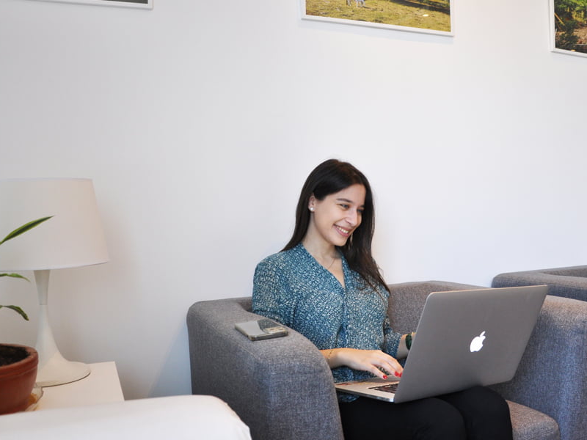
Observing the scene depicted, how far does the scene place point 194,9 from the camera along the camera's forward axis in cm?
202

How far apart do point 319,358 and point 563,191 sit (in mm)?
2012

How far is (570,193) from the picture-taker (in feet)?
9.28

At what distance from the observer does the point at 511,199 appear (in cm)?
265

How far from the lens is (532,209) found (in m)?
2.71

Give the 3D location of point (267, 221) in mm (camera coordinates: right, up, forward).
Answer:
(-96, -4, 2138)

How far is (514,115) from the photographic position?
2659 millimetres

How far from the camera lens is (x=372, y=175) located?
7.62ft

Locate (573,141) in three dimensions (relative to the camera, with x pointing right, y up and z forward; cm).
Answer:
(140, 39, 283)

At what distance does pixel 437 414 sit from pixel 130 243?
43.9 inches

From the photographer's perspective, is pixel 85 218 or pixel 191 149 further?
pixel 191 149

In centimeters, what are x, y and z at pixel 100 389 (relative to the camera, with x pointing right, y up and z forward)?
(-49, -43, 146)

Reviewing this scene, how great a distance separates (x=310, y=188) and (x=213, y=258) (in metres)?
0.44

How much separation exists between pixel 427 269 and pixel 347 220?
0.74 metres

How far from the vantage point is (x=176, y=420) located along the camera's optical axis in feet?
2.27

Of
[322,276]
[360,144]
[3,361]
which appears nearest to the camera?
[3,361]

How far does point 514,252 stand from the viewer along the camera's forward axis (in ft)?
8.75

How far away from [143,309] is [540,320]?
51.2 inches

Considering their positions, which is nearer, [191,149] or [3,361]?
[3,361]

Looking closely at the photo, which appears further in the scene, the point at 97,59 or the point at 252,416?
the point at 97,59

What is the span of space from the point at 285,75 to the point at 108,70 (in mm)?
636

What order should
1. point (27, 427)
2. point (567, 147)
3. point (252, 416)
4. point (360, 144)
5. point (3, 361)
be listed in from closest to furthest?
1. point (27, 427)
2. point (3, 361)
3. point (252, 416)
4. point (360, 144)
5. point (567, 147)

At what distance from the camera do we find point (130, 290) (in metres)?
1.94
